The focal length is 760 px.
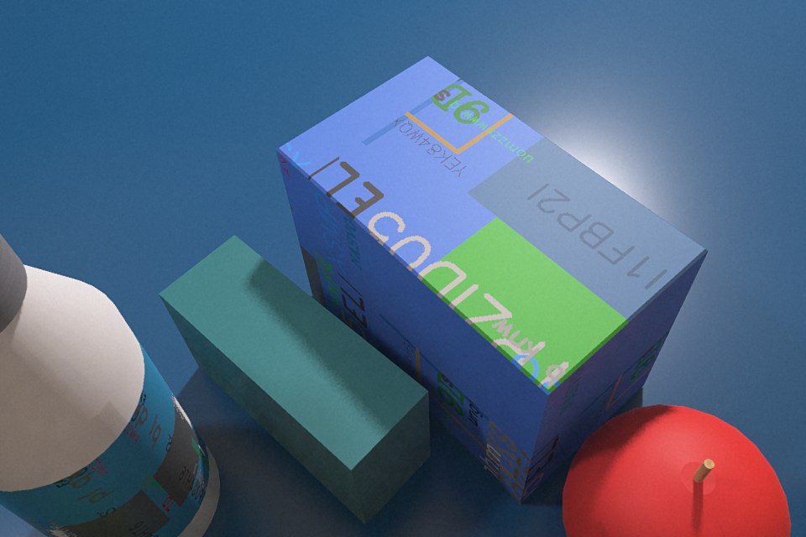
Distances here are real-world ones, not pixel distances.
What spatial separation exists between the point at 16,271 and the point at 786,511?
0.200 m

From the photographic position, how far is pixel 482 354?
0.203 meters

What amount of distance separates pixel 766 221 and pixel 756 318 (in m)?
0.050

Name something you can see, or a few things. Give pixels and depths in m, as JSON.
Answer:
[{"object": "box", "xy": [485, 266], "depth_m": 0.208}]

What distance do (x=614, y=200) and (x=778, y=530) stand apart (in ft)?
0.321

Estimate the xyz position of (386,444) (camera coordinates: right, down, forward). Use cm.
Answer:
(-0.5, 5.1, 22.1)

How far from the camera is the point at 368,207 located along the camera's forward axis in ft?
0.728

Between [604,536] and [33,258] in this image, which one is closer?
[604,536]

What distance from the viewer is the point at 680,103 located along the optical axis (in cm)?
36.0

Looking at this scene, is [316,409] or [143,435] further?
[316,409]

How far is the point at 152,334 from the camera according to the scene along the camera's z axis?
0.298 metres

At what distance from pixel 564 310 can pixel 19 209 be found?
0.258 meters

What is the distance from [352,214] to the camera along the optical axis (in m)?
0.221

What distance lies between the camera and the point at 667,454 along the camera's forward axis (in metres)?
0.203

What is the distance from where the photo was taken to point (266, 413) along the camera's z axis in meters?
0.248

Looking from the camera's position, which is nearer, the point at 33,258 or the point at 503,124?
the point at 503,124

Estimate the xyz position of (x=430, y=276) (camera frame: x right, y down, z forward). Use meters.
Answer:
(0.007, 0.002, 0.207)

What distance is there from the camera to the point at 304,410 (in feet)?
0.726
